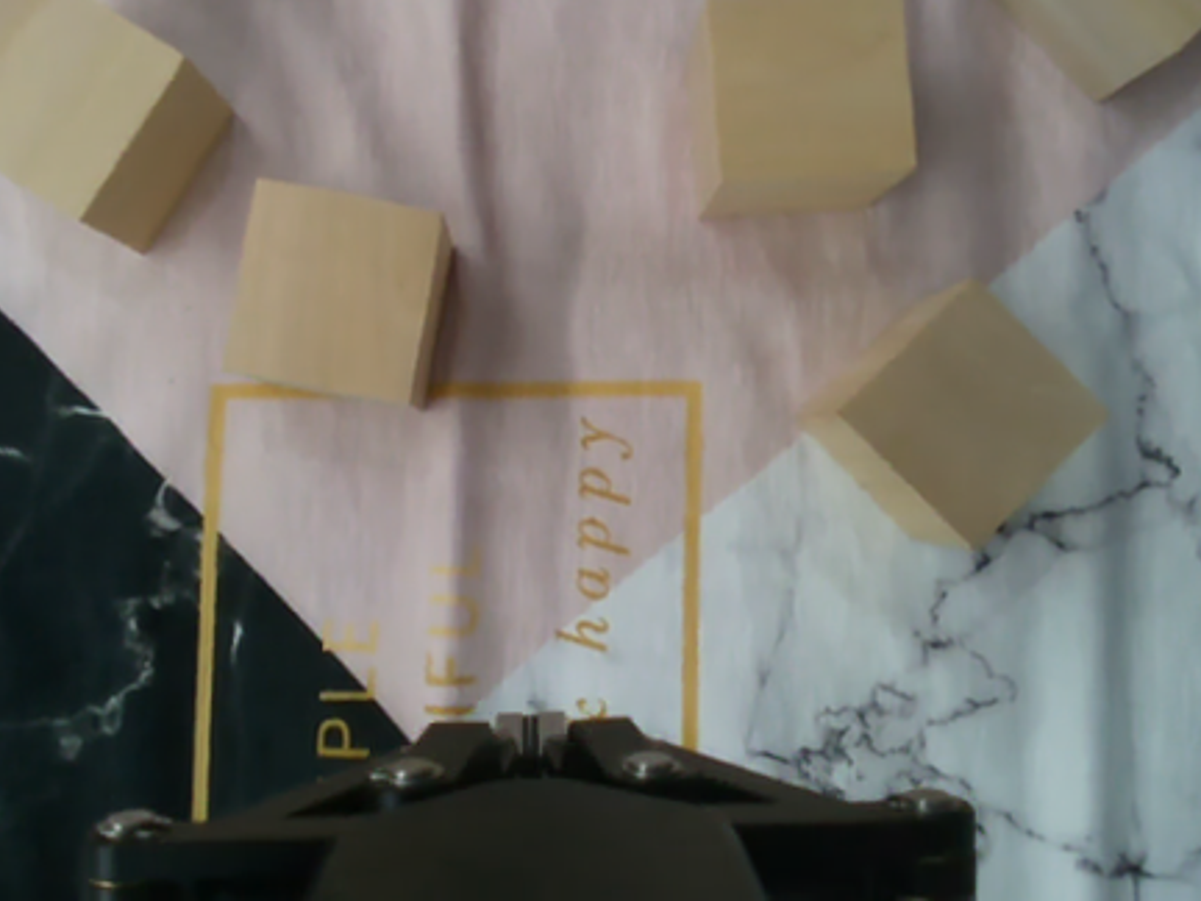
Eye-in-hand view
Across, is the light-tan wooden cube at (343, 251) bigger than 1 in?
Yes.
